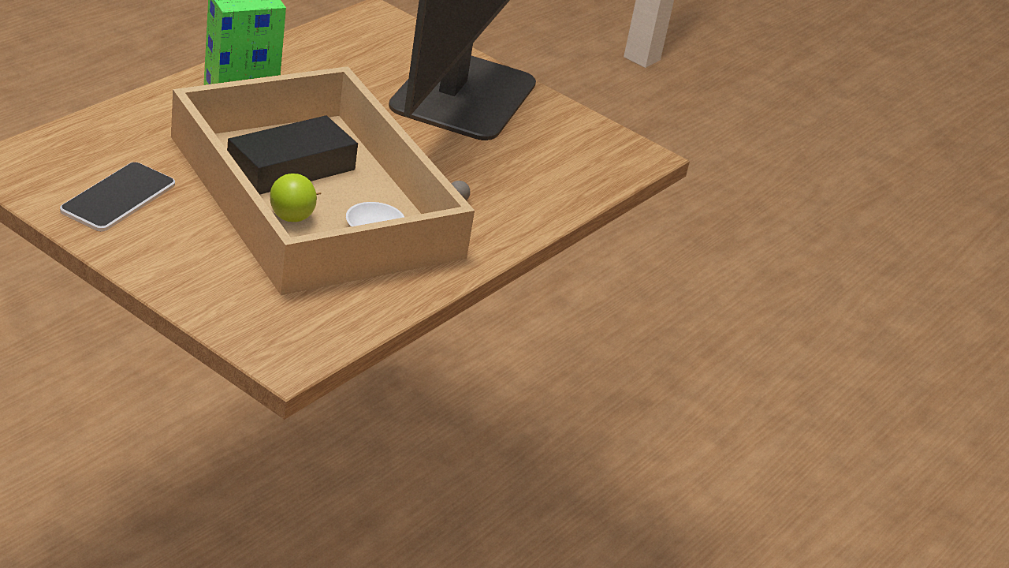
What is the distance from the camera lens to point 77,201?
2163 mm

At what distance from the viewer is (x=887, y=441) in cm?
331.3

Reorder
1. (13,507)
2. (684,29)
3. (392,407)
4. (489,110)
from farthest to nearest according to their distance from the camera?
(684,29) > (392,407) > (13,507) > (489,110)

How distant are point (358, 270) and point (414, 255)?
3.06 inches

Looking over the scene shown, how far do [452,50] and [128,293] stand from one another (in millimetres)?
615

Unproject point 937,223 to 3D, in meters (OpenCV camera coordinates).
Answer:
(1.019, -0.142, 4.012)

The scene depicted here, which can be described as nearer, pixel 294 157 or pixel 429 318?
pixel 429 318

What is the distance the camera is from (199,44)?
4178mm

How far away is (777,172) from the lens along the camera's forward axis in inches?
161.19

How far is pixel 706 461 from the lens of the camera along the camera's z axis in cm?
318.2

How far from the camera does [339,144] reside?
7.527ft

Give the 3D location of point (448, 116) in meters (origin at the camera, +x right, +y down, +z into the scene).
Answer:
(-0.081, -0.243, 2.473)

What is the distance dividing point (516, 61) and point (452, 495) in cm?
165.2

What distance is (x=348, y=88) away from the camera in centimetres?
239.8

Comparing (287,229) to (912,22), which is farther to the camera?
(912,22)

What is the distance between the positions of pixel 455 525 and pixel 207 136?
1000 millimetres

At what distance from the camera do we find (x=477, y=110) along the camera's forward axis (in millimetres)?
2499

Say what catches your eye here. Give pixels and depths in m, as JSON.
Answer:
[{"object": "monitor", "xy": [467, 78], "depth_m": 2.574}, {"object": "phone", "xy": [117, 196], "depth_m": 2.185}]
